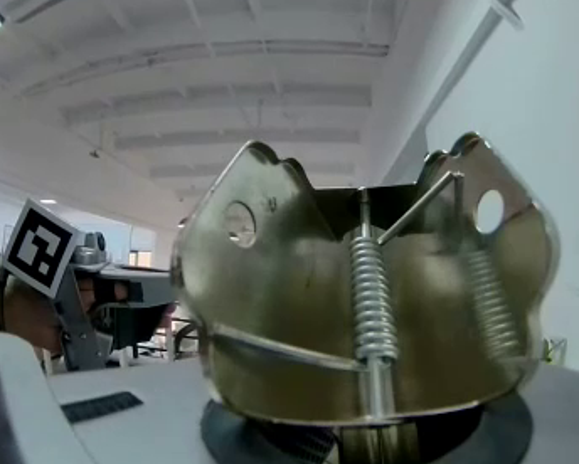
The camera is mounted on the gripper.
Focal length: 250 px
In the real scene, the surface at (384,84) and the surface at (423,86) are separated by four feet, point to point.
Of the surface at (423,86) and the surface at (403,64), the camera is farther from the surface at (403,64).
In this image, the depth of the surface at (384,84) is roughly eight feet.
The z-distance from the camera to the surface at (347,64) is nine feet.
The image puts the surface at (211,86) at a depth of twelve feet.
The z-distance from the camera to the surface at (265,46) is eight feet.
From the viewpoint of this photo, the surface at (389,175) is nine feet away.
